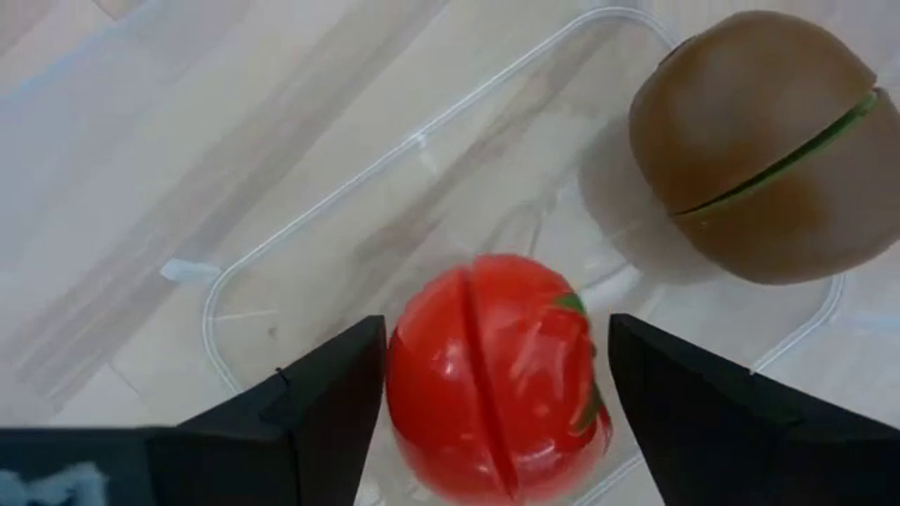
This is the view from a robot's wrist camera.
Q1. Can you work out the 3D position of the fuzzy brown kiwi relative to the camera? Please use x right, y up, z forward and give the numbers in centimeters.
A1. (6.5, 2.4, 9.7)

